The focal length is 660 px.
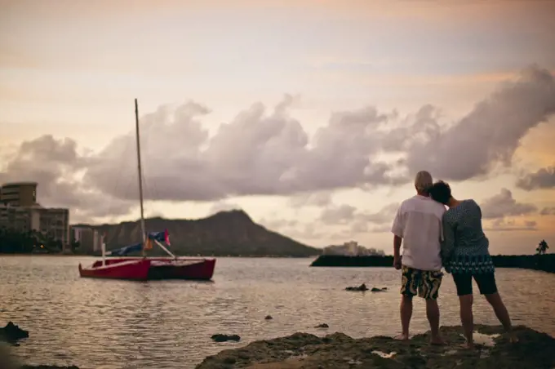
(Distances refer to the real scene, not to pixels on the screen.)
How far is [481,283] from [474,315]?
2149 cm

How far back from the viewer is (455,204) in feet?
33.5

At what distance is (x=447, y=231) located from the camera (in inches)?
397

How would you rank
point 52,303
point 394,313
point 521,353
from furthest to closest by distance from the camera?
point 52,303 → point 394,313 → point 521,353

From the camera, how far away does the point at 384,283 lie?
75.9 metres

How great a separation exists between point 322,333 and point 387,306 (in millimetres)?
15462

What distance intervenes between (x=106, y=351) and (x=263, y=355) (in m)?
7.86

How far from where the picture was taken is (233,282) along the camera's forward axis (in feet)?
251

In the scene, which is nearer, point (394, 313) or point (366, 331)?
point (366, 331)

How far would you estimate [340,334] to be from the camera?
42.9ft

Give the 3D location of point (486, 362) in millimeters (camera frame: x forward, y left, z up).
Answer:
(9227, -2931, -2497)

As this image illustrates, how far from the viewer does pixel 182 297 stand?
149 feet

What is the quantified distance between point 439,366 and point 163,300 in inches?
1385

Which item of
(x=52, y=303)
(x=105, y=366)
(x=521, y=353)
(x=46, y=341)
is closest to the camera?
(x=521, y=353)

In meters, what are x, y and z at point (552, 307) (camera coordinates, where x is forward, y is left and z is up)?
(35.06, -14.61, -6.53)

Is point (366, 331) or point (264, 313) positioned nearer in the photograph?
point (366, 331)

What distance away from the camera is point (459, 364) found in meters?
9.23

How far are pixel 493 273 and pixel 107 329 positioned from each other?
56.2ft

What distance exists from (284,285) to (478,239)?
202 feet

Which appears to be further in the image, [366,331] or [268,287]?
[268,287]

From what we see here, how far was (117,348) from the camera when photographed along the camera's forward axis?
18.4 metres

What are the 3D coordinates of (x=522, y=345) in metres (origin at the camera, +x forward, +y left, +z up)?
(10.26, -3.82, -2.51)

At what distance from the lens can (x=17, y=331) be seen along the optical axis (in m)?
20.7
